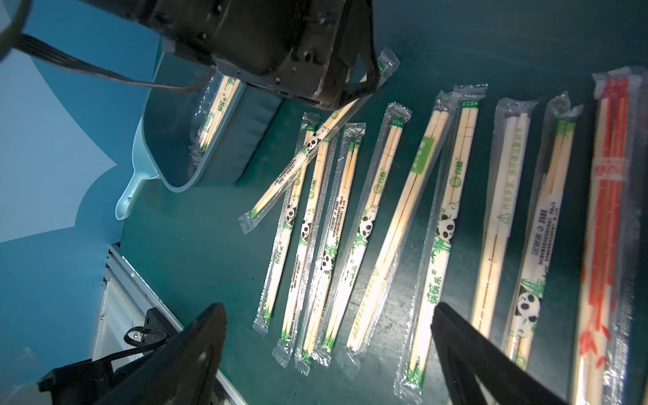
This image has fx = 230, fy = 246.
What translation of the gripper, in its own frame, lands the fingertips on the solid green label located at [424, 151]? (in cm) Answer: 7.8 cm right / 3.6 cm up / 11.3 cm forward
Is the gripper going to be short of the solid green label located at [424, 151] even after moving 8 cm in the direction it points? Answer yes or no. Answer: yes
